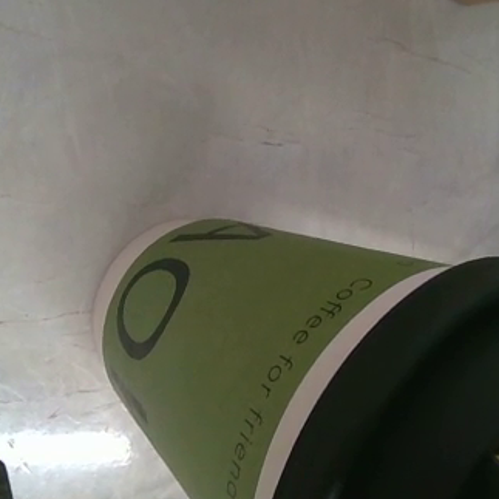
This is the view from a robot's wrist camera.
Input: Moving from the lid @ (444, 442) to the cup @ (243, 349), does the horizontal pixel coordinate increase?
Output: no
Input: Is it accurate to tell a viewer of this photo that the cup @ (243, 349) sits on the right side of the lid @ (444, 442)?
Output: no
